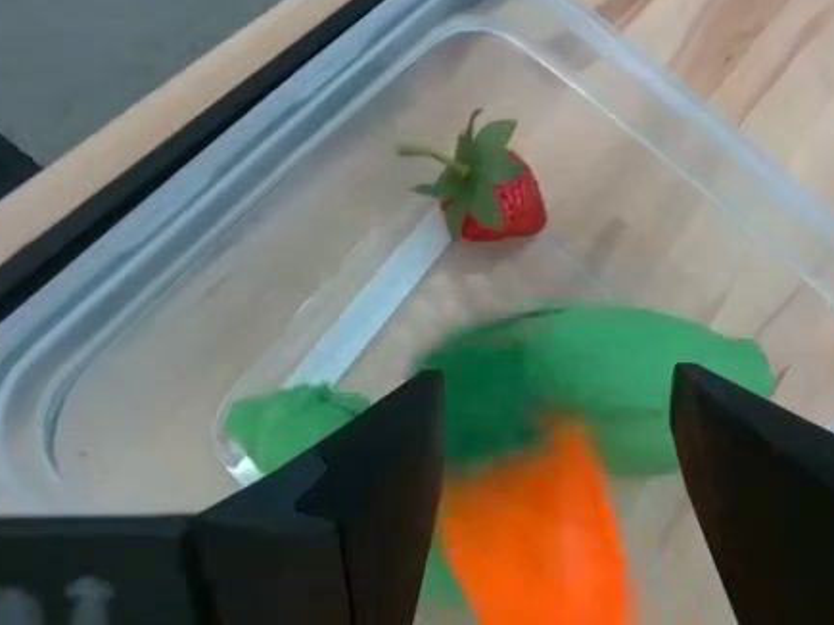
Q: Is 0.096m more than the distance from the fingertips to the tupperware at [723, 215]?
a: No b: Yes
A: a
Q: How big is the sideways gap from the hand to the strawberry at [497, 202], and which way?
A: Left: 0.01m
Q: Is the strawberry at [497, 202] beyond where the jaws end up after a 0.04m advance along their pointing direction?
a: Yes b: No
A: a
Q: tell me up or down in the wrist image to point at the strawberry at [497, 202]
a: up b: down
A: a
